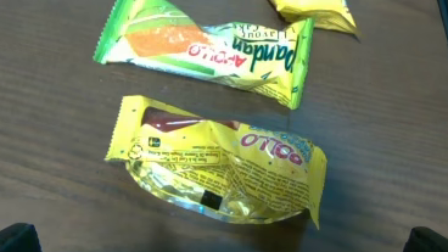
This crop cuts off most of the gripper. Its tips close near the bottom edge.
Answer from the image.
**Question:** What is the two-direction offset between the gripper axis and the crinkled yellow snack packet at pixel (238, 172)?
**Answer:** right 1.0 cm; down 3.6 cm

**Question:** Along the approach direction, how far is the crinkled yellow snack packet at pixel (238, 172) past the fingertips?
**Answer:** 8.2 cm

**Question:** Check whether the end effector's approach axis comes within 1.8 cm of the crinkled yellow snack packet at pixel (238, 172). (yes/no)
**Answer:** no

